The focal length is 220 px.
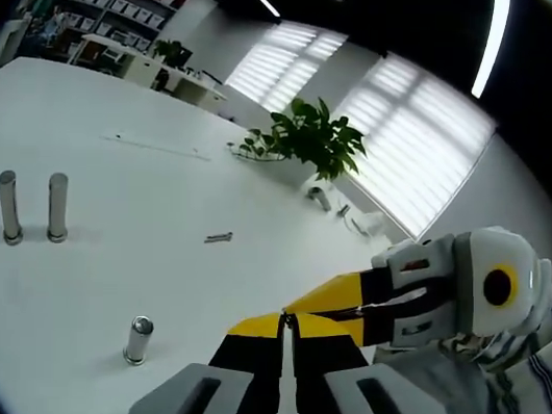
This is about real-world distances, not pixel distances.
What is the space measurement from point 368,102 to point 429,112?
0.770 m

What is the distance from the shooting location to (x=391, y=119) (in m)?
2.158

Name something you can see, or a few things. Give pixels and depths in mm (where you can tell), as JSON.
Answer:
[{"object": "metal pins", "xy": [58, 205]}, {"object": "leafy green potted plant", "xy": [317, 140], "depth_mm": 795}]

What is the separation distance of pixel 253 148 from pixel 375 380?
0.722 meters

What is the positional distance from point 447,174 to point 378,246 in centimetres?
156.4

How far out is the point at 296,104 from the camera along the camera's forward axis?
32.81 inches

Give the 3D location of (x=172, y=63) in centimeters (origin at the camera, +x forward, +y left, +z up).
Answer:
(251.9, 156.2, 215.8)

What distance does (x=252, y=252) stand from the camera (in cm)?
34.4

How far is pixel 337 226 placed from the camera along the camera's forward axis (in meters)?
0.847

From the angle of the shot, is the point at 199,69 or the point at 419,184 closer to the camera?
the point at 419,184

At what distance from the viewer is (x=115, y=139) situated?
0.319m

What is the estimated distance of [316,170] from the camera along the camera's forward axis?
0.817 m

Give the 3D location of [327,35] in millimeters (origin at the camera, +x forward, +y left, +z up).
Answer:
(2670, -787, 2764)

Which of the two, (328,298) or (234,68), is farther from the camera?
(234,68)

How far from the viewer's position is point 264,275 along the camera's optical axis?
313 millimetres

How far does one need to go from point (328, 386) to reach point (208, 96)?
336.2 centimetres

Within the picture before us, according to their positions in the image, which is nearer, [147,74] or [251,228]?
[251,228]

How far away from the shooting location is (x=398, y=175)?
6.956ft
